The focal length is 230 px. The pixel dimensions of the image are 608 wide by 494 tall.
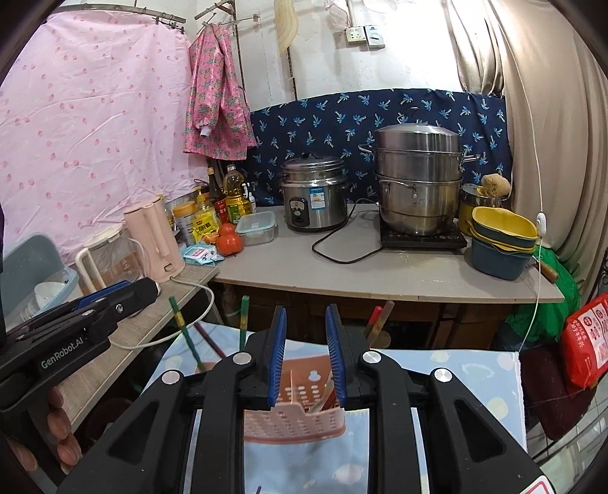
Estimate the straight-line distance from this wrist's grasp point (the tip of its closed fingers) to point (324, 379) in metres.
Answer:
0.21

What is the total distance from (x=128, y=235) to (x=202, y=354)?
0.40 metres

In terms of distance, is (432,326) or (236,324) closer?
(432,326)

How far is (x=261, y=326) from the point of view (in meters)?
0.91

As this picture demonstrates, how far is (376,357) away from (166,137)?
3.753 feet

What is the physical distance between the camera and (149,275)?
0.61 meters

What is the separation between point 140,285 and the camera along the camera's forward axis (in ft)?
0.42

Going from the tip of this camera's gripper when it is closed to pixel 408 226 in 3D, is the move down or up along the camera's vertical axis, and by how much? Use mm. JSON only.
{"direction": "up", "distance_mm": 124}

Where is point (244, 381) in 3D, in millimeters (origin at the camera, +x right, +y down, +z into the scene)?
(-21, 43, 69)

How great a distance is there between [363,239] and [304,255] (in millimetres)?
216

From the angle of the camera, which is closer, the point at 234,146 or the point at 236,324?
the point at 236,324

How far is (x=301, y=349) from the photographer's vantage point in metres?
0.46

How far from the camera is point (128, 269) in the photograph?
1.679ft

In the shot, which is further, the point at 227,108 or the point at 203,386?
the point at 227,108

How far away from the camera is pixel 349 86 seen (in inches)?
34.55

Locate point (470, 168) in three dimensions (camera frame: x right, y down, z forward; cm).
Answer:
(66.5, -35.0, 73.5)

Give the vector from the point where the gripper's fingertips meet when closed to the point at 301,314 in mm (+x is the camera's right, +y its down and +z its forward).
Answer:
(-18, 179, 709)

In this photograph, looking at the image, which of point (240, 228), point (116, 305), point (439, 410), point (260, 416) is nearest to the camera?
point (439, 410)

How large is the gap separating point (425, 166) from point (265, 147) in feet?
2.56

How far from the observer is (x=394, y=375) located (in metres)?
0.07

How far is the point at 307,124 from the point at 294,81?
0.936 ft

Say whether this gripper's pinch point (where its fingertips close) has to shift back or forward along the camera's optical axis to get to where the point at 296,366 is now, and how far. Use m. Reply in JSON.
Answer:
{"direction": "forward", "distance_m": 0.145}

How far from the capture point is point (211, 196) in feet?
3.23

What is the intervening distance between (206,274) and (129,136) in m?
0.65

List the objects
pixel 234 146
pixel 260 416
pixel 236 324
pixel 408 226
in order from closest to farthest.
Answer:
pixel 260 416 < pixel 408 226 < pixel 236 324 < pixel 234 146

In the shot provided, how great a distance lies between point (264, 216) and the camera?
918 millimetres

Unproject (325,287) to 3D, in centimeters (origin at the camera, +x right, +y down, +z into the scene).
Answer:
(4.9, 7.9, 58.5)
